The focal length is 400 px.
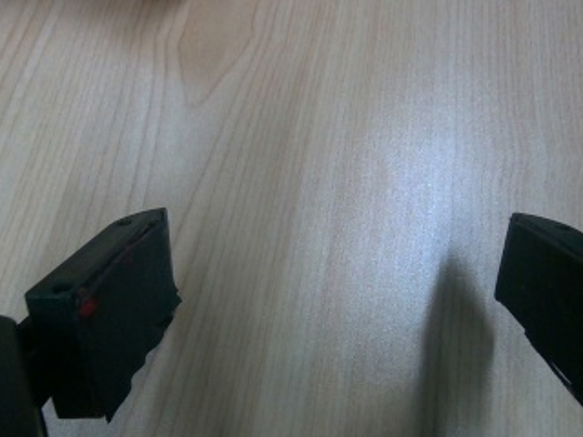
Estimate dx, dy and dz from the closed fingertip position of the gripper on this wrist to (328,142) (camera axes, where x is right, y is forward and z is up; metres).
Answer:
(0.000, 0.006, 0.030)

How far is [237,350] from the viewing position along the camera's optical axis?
0.328 ft

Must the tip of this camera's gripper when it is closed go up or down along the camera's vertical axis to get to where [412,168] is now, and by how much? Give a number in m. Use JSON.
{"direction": "up", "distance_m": 0.023}

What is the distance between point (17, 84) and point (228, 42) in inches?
2.62

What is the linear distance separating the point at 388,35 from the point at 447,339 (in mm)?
99

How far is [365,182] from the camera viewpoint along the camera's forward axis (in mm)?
115

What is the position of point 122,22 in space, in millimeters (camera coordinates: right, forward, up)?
(-56, 131, 65)

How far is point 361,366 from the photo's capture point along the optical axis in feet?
0.327

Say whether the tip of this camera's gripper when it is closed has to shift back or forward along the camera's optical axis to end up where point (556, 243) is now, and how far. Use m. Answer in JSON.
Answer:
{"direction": "back", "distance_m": 0.040}

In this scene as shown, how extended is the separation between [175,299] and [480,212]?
0.289 feet

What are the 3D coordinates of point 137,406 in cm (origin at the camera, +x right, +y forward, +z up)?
(-3.7, 9.5, -4.5)

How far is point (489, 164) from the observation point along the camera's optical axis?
0.390ft

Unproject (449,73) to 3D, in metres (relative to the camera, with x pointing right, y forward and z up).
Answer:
(0.052, 0.129, 0.048)

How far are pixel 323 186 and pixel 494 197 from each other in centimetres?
5.1

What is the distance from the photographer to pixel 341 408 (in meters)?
0.097

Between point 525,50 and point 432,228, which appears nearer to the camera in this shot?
point 432,228

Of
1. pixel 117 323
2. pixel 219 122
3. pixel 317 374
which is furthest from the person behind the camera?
pixel 219 122

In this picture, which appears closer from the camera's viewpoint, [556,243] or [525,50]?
[556,243]

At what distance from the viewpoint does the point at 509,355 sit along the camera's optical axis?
102 millimetres

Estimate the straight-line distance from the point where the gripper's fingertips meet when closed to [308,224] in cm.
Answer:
0.9

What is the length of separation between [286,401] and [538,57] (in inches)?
5.35

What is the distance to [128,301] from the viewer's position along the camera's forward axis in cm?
7.3

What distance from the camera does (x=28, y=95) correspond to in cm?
12.2

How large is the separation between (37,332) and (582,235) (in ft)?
0.320

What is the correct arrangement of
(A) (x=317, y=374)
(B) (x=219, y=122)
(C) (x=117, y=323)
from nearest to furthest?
(C) (x=117, y=323)
(A) (x=317, y=374)
(B) (x=219, y=122)

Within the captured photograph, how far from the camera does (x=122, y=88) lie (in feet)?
0.405
